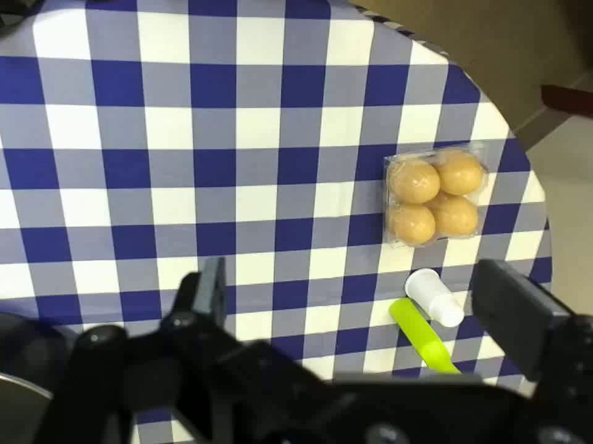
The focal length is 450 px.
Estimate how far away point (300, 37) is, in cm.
43.2
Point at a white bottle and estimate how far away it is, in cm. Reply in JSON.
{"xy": [427, 290], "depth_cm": 54.5}
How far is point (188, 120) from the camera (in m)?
0.45
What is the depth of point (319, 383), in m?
0.09
